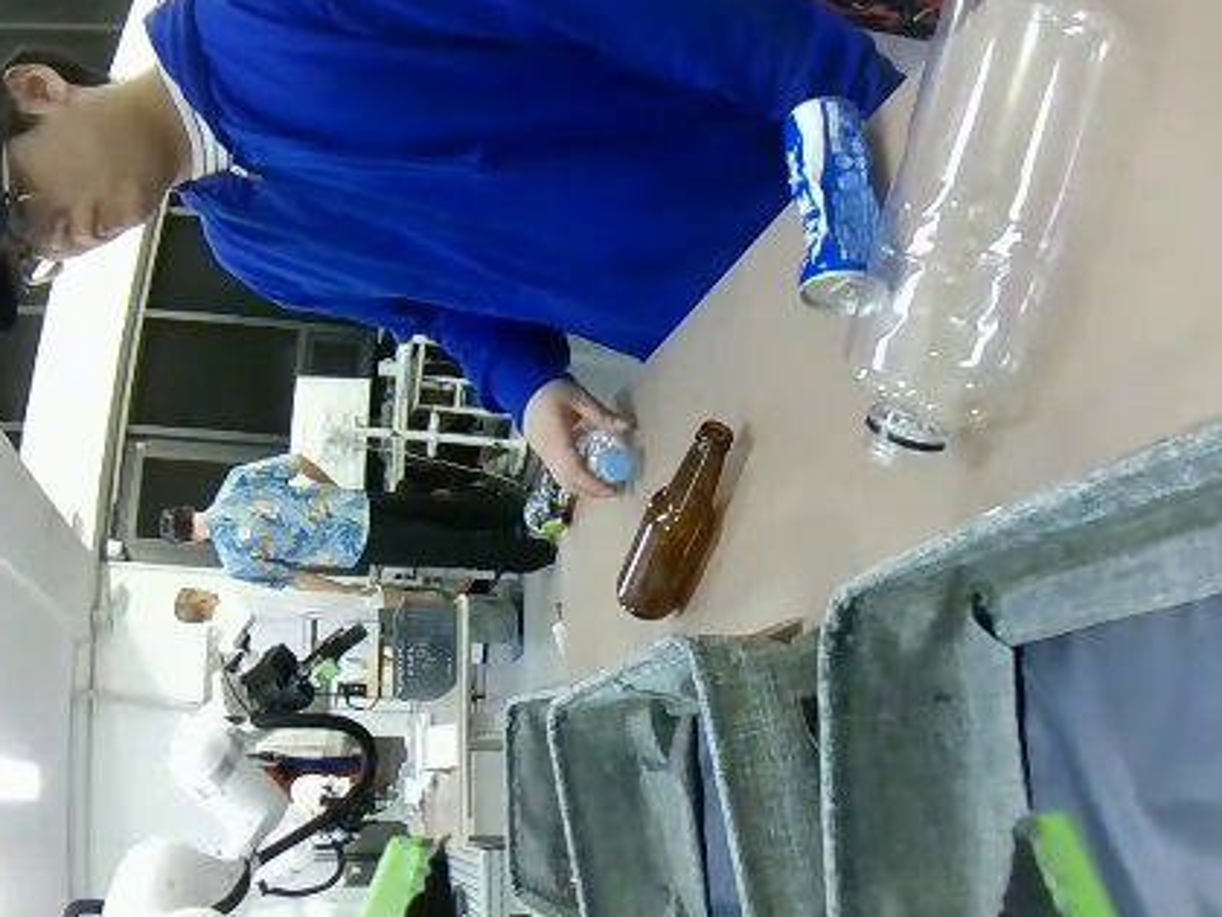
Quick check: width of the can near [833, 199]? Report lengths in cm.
About 5.2 cm across.
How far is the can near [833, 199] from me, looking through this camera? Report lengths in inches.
It's about 22.8 in away.
